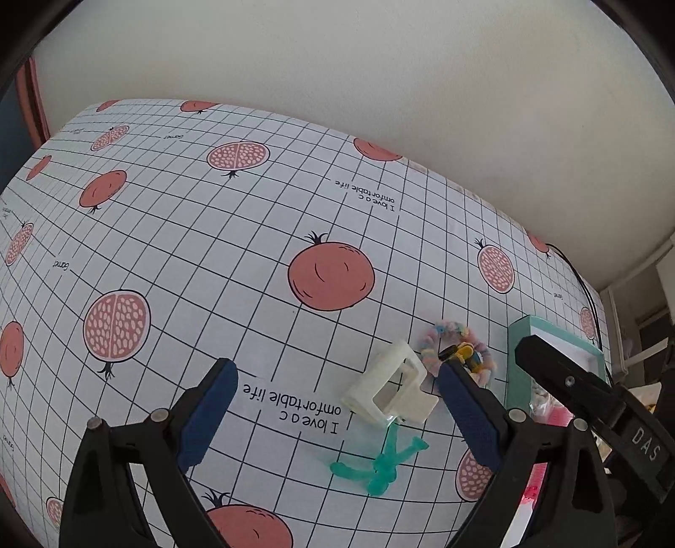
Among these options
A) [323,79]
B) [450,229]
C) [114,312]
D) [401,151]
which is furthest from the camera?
[401,151]

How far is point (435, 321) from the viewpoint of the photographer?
0.211 meters

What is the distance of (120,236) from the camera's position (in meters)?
0.175

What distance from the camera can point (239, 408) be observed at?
0.485ft

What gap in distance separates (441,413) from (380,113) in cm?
40.3

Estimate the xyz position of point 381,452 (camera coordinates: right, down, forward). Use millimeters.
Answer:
(32, 113, 154)

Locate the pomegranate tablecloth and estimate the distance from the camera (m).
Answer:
[219, 236], 0.200 m

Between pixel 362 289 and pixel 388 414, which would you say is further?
pixel 362 289

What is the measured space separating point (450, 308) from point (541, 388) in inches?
4.83

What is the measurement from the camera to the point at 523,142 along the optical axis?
0.907 feet

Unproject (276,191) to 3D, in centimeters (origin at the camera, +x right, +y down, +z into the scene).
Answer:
(-5.9, -9.7, 23.5)

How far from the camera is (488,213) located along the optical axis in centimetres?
30.8

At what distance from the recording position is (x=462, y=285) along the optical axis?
237 mm

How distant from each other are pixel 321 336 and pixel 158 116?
16.37 inches

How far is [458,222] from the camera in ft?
0.921

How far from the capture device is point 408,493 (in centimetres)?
14.2

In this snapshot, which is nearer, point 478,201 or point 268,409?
point 268,409

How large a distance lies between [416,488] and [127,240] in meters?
0.316
